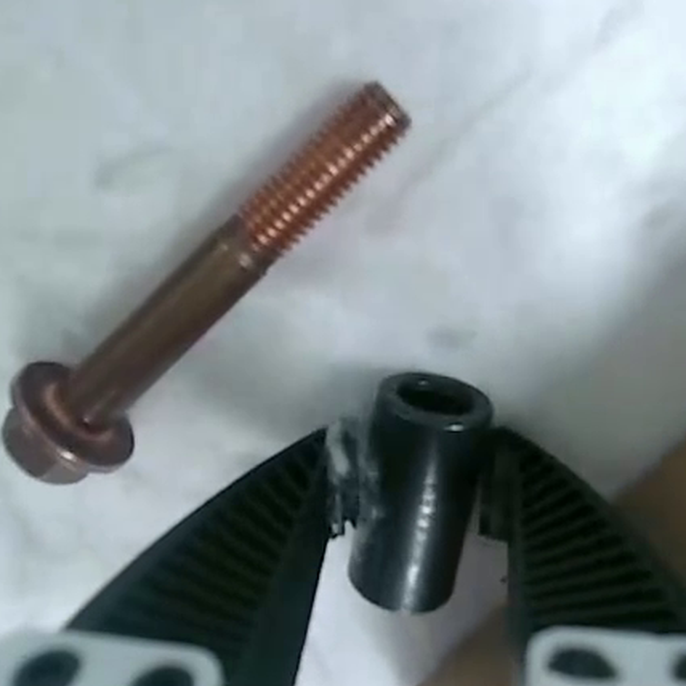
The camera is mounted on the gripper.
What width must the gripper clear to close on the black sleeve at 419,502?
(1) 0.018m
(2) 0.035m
(1)
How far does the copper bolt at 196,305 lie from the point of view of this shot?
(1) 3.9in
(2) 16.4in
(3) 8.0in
(1)
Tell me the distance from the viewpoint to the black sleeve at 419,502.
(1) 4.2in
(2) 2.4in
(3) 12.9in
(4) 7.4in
(1)
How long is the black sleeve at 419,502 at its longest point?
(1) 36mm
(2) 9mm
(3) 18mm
(1)
